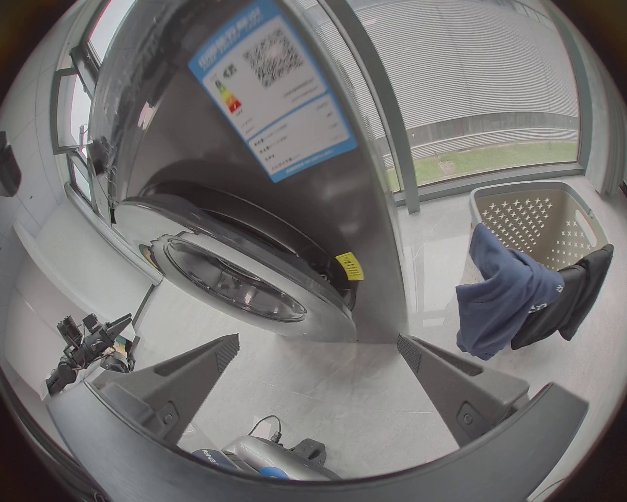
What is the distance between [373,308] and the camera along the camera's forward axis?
27.8cm

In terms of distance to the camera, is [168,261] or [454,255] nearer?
[168,261]

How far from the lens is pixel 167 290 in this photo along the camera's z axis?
6.677 ft

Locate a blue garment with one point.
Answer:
(502, 293)

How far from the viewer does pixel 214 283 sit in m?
0.410

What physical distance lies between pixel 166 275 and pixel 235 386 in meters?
0.674

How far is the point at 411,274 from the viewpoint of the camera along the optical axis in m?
0.627

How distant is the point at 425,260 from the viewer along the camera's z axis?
63.0 centimetres

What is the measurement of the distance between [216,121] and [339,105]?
0.082 m

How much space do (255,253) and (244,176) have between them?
0.206 ft

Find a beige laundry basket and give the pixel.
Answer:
[541, 219]

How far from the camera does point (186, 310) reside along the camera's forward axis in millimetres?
1345

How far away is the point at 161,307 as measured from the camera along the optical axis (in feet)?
5.802

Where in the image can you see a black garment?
(575, 293)

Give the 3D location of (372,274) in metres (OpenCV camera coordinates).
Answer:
(0.070, 0.028, 0.197)

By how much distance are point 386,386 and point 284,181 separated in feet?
2.027

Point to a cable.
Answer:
(276,437)

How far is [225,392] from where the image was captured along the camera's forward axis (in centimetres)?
64.6

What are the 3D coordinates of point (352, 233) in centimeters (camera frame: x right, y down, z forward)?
(3.5, -1.6, 15.2)

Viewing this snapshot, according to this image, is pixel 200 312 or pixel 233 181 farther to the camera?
pixel 200 312

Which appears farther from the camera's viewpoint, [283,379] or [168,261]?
[283,379]
